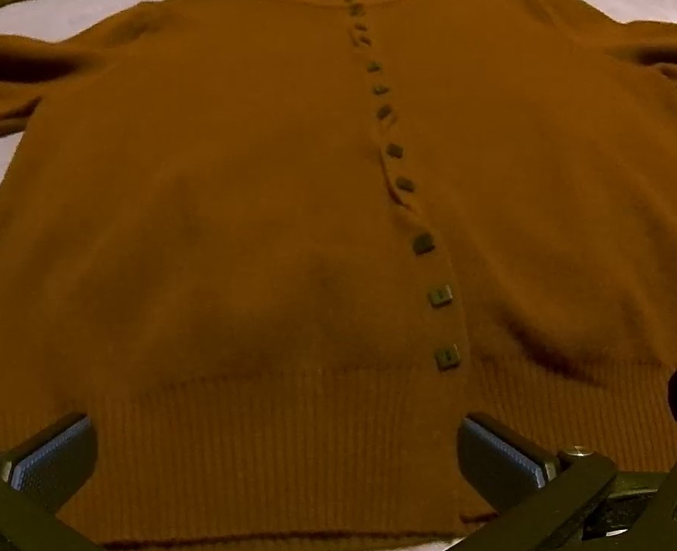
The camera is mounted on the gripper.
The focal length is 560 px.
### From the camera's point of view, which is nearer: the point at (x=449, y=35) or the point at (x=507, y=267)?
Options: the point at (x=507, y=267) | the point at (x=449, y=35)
the point at (x=507, y=267)

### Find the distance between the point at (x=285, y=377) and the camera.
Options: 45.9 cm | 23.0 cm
23.0 cm

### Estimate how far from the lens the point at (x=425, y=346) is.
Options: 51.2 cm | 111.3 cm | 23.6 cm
23.6 cm

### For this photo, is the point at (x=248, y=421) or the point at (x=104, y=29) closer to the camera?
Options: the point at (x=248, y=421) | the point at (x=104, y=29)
the point at (x=248, y=421)

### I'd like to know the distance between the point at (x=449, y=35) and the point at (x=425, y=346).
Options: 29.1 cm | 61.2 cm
29.1 cm

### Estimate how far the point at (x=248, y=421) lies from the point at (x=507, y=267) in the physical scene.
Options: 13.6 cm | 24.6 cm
13.6 cm

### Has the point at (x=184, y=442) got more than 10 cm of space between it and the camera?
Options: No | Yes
Yes

